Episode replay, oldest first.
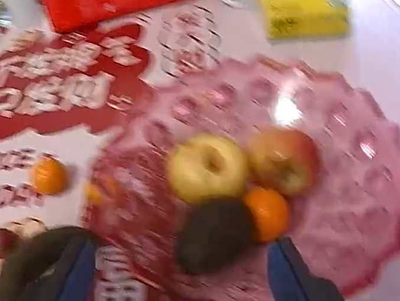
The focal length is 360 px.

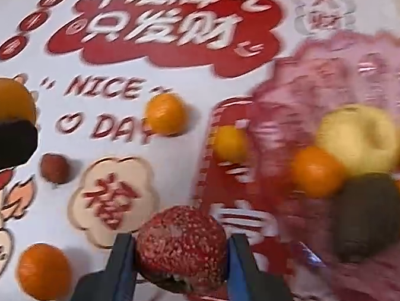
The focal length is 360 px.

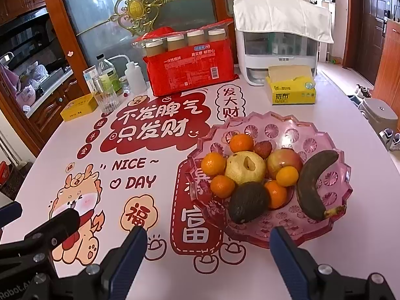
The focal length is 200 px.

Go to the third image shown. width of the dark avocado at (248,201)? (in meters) Approx. 0.065 m
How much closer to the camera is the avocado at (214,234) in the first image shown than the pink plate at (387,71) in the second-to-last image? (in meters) 0.052 m
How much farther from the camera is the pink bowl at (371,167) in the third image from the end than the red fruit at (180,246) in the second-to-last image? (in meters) 0.191 m
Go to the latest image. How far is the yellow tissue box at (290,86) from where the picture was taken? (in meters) Approx. 0.474 m
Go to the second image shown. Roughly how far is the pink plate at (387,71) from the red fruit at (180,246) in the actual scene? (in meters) Approx. 0.303 m
